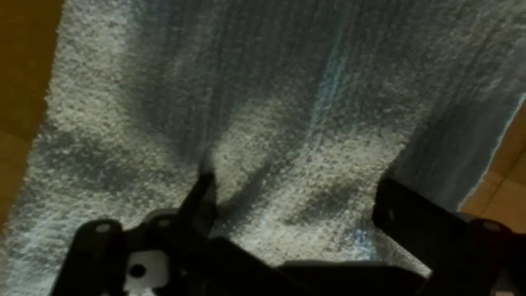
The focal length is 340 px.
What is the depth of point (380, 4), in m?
0.127
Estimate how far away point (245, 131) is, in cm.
14.2
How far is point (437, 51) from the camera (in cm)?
13.0
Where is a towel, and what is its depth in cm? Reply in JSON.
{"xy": [321, 78], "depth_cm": 13.4}
